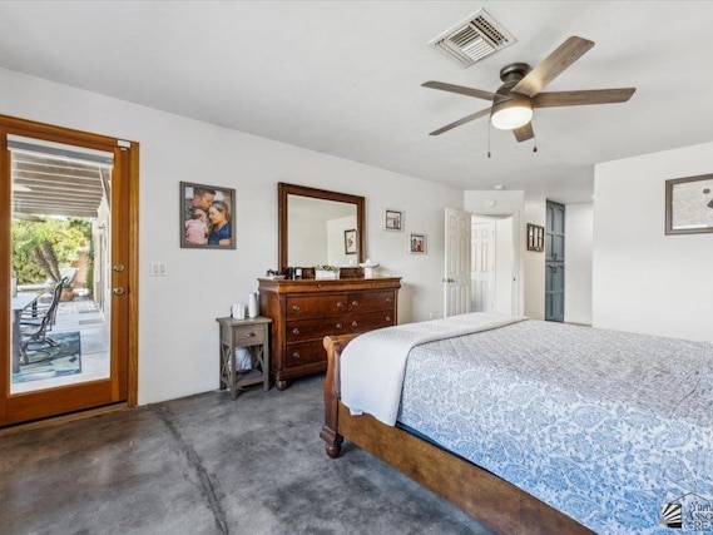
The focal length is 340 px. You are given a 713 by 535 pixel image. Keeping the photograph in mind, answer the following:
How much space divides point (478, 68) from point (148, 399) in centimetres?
354

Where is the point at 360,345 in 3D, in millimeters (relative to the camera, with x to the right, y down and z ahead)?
(23, 433, 1907)

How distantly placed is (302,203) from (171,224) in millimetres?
1322

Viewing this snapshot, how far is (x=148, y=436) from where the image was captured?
90.9 inches

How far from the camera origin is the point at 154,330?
9.56ft

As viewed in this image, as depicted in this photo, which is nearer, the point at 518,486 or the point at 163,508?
the point at 518,486

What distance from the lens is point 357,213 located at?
14.0 ft

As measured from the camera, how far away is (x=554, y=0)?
5.40ft

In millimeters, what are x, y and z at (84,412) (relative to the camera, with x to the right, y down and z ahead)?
(-2074, 1109, 2631)

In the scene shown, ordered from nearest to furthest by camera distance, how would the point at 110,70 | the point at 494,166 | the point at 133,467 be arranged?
the point at 133,467 → the point at 110,70 → the point at 494,166

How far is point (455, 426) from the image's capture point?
4.71 feet

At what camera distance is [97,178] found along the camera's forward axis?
274cm

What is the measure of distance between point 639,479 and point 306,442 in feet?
5.80

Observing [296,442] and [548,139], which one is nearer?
[296,442]

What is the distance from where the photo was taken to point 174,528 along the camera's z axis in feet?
4.93

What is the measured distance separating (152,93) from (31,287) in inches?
65.6

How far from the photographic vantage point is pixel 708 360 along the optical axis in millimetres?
1563

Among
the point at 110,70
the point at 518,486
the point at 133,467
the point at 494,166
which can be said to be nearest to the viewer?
the point at 518,486

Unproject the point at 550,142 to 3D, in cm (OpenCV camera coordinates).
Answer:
(201, -130, 350)

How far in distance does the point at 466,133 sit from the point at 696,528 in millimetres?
3129

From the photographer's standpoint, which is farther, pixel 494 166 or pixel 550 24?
pixel 494 166

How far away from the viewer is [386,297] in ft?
13.0

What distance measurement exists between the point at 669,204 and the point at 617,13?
3016mm
